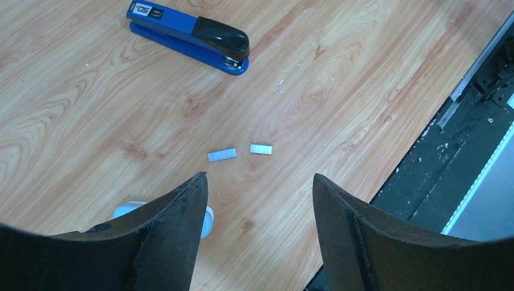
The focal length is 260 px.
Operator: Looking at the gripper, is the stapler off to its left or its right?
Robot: left
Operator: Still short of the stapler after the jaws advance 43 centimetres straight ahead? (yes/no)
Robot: no
